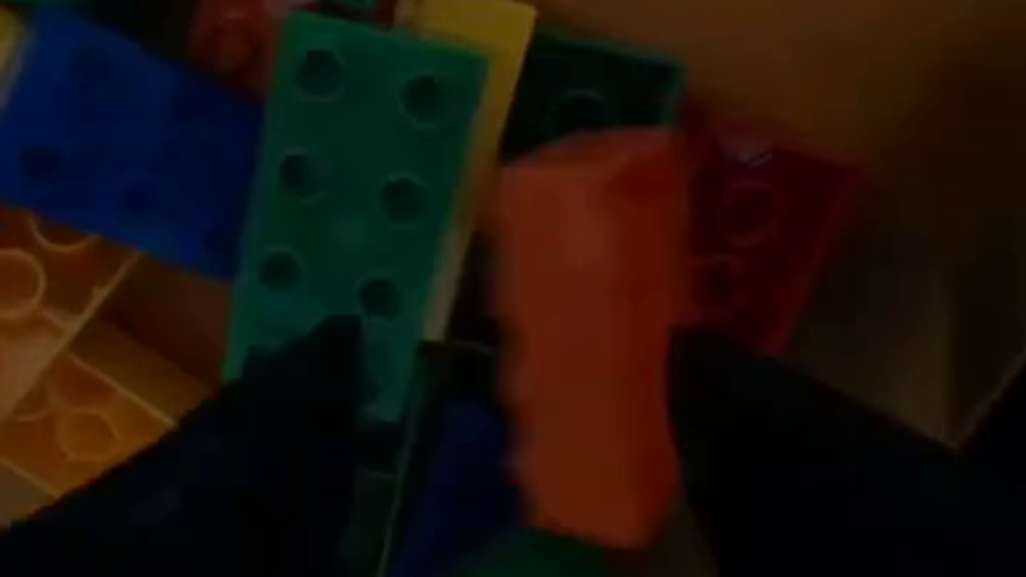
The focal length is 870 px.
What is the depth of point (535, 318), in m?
0.145
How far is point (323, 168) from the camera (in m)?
0.137
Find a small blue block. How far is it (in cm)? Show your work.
Pixel: (120, 141)
Endpoints: (94, 230), (163, 58)
Apparent size = sqrt((163 - 94)^2 + (230 - 58)^2) = 185 px
True size: about 3.1 cm
Depth = focal length * true size / apparent size = 870 * 3.1 / 185 = 14.6 cm
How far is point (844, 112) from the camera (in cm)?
16.8
